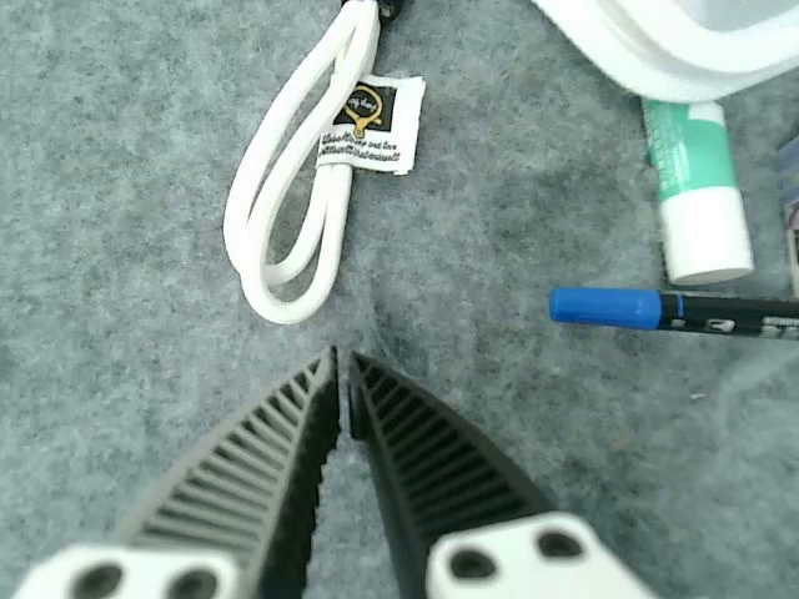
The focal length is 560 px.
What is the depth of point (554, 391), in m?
0.15
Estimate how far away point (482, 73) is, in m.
0.17
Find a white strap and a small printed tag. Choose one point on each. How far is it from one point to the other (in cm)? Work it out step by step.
White strap: pixel (351, 38), depth ≈ 16.0 cm
Small printed tag: pixel (372, 134), depth ≈ 15.9 cm
Offset in the image plane ≈ 2.8 cm
Depth offset = 16.0 − 15.9 = 0.1 cm
Distance = √(offset in the image plane² + depth offset²) = √(2.8² + 0.1²) = 2.8 cm
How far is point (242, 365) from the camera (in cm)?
15.3
